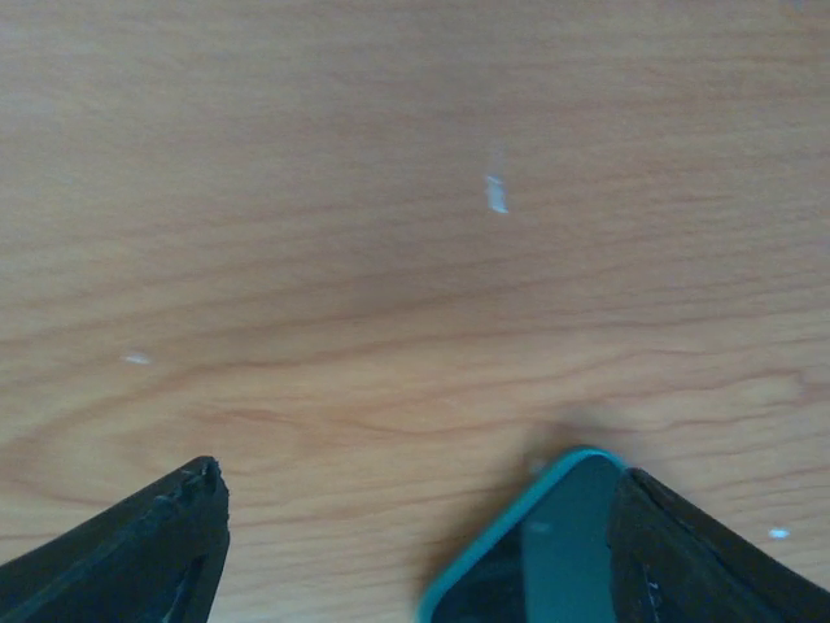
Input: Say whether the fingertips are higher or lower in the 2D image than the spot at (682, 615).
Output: Higher.
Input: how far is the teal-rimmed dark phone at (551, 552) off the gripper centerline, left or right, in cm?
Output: Right: 3.6 cm.
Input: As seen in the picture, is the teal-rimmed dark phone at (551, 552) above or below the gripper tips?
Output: Below.
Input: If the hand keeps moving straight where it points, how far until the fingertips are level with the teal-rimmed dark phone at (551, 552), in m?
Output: Around 0.022 m.
